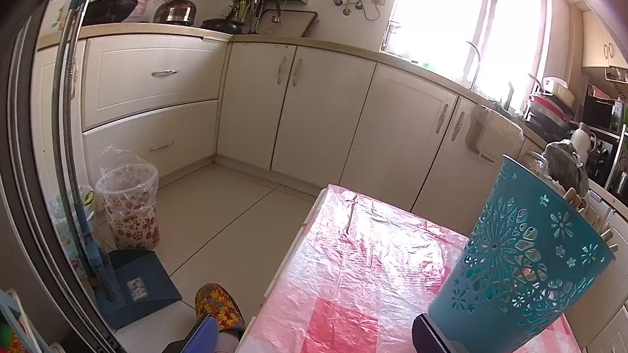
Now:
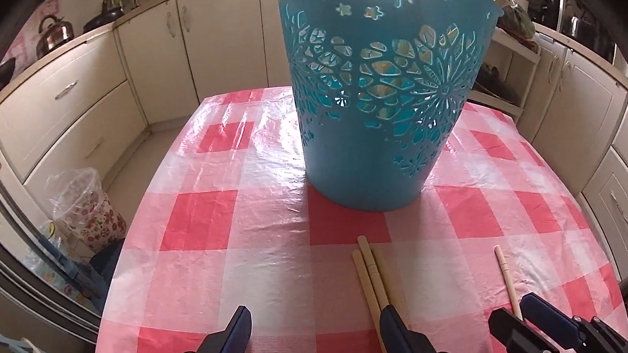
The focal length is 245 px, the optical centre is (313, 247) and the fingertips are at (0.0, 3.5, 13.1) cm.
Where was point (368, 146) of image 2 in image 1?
[505, 334]
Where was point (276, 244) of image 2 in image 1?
out of view
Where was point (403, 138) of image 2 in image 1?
[528, 333]
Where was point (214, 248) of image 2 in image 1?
out of view
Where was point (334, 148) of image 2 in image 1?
[482, 327]
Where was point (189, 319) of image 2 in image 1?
out of view
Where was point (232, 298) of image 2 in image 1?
out of view
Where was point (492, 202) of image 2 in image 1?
out of view
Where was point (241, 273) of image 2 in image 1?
out of view
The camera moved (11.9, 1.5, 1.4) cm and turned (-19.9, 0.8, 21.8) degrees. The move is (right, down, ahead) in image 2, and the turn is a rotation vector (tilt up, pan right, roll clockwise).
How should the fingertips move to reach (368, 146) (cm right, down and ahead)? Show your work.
Same point in image 1: (505, 334)
Lens distortion: too large to triangulate
Depth ≈ 12.6 cm
Right of the camera ≈ 3.0 cm
Down from the camera ≈ -5.6 cm
From the fingertips = (right, down, depth) - fingertips = (3.0, -5.6, 12.6) - (0.0, 3.5, 13.1) = (3.0, -9.1, -0.5) cm
Between the fingers? no
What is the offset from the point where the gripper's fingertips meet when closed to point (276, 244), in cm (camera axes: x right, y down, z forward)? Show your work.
Same point in image 1: out of view, so can't triangulate
Depth ≈ 15.9 cm
Right of the camera = (x - centre x) · depth / focal length = (276 - 313) · 15.9 / 245 = -2.4 cm
Down from the camera = (y - centre y) · depth / focal length = (244 - 247) · 15.9 / 245 = -0.2 cm
From the fingertips = (right, down, depth) - fingertips = (-2.4, -0.2, 15.9) - (0.0, 3.5, 13.1) = (-2.4, -3.7, 2.8) cm
Between the fingers? no
